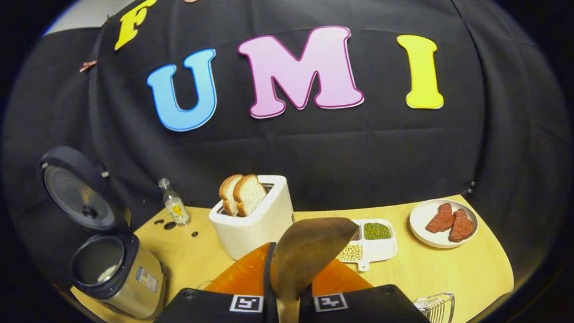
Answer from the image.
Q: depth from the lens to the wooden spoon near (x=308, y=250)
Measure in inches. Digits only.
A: 3.1
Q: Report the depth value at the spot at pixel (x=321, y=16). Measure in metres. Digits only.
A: 0.458
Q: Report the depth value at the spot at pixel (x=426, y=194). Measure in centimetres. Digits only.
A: 65.0
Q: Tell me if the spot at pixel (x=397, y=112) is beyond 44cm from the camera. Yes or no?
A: yes
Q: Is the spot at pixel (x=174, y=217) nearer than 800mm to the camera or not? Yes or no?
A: yes
